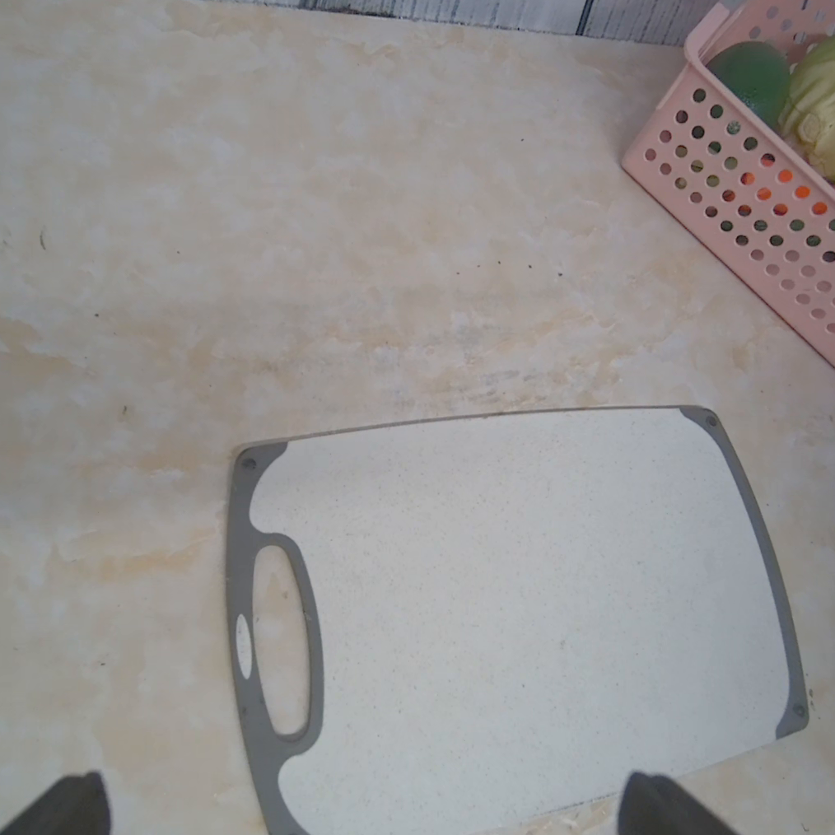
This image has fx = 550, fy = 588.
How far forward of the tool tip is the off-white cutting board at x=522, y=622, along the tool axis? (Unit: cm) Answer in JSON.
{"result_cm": 17.4}
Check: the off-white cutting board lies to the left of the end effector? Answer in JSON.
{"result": false}
